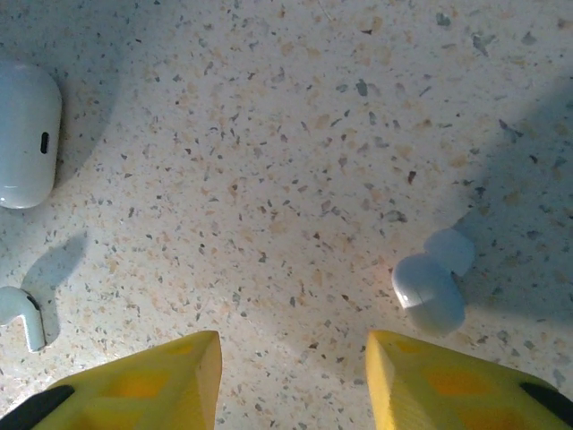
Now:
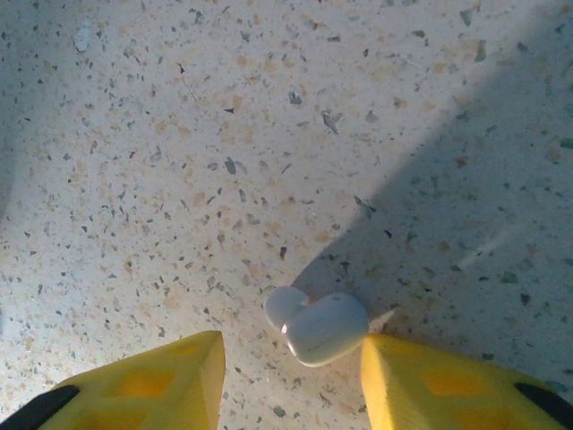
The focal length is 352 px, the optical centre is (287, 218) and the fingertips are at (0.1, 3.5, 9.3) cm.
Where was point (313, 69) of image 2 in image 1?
out of view
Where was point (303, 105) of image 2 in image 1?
[451, 26]
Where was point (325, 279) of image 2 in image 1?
[456, 205]
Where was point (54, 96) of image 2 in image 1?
[170, 17]
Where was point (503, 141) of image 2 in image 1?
out of view
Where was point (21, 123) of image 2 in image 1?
[131, 44]
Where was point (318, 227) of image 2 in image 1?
[454, 152]
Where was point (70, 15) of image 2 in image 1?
out of view
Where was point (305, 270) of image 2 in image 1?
[434, 195]
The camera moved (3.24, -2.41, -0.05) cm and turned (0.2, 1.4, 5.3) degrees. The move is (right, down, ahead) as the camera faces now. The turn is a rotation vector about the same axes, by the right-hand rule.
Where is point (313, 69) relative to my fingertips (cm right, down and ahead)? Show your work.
In image 1: out of view, so can't triangulate
Depth by eye ≈ 9.2 cm
Right of the camera = (x − centre x) × depth ÷ focal length = (313 − 287) × 9.2 ÷ 352 = 0.7 cm
Down from the camera = (y − centre y) × depth ÷ focal length = (69 − 218) × 9.2 ÷ 352 = -3.9 cm
From the fingertips = (right, down, depth) − fingertips = (0.7, -3.9, 9.2) − (0.1, 3.5, 9.3) = (0.6, -7.4, -0.1) cm
Between the fingers? no
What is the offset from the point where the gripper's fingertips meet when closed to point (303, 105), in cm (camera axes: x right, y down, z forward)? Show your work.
In image 1: (451, 26)
Lens distortion: small
Without the rotation = (451, 26) rotated by (-0.2, -1.4, -5.3) degrees = (422, 16)
Parallax in x = 422 − 303 = 119 px
Pixels from centre = 422 − 287 = 135 px
Depth = (focal length × move right − pixels from centre × move ahead) ÷ parallax = (352 × 3.24 − 135 × (-0.05)) ÷ 119 = (1140.48 − (-6.75)) ÷ 119 = 1147.23 ÷ 119 = 9.6 cm
Right of the camera = (x − centre x) × depth ÷ focal length = (303 − 287) × 9.6 ÷ 352 = 0.4 cm
Down from the camera = (y − centre y) × depth ÷ focal length = (105 − 218) × 9.6 ÷ 352 = -3.1 cm
From the fingertips = (right, down, depth) − fingertips = (0.4, -3.1, 9.6) − (0.1, 3.5, 9.3) = (0.3, -6.6, 0.3) cm
Between the fingers? no
